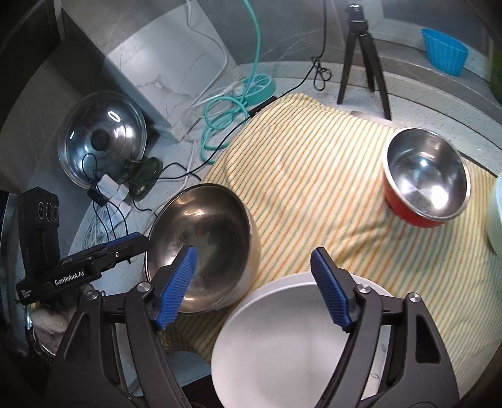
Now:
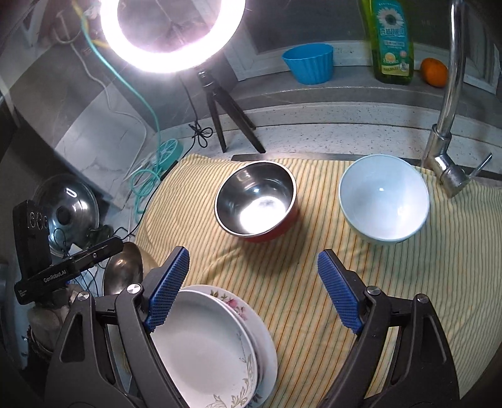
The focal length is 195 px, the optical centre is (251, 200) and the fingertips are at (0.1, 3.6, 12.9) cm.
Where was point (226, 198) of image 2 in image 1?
[392, 156]
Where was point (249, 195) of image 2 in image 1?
[413, 165]
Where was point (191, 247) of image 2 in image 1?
[311, 211]
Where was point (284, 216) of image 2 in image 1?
[458, 206]
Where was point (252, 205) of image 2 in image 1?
[413, 178]
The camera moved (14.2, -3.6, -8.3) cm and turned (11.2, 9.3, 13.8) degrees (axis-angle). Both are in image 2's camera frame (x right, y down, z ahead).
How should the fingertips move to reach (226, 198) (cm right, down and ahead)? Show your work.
Same point in image 1: (392, 156)
Lens distortion: too large to triangulate
Estimated depth ≈ 27.3 cm
Right of the camera = (x - centre x) * depth / focal length = (226 - 251) * 27.3 / 195 = -3.5 cm
Down from the camera = (y - centre y) * depth / focal length = (198 - 200) * 27.3 / 195 = -0.3 cm
From the fingertips = (right, down, depth) - fingertips = (-3.5, -0.3, 27.3) - (0.1, 3.6, 12.9) = (-3.6, -3.9, 14.4) cm
Between the fingers? no
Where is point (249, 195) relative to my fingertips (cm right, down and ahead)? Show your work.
Same point in image 1: (413, 165)
Lens distortion: too large to triangulate
Estimated depth ≈ 28.4 cm
Right of the camera = (x - centre x) * depth / focal length = (249 - 251) * 28.4 / 195 = -0.3 cm
Down from the camera = (y - centre y) * depth / focal length = (195 - 200) * 28.4 / 195 = -0.7 cm
From the fingertips = (right, down, depth) - fingertips = (-0.3, -0.7, 28.4) - (0.1, 3.6, 12.9) = (-0.4, -4.3, 15.5) cm
Between the fingers? no
